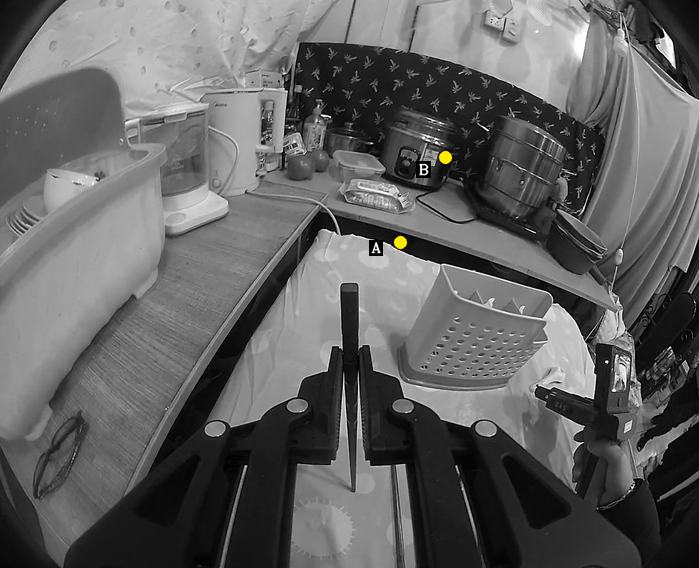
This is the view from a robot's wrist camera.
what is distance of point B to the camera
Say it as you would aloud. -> Thirty-two inches
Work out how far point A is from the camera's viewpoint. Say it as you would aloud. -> Twenty-six inches
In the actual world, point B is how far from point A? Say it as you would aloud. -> Sixteen inches
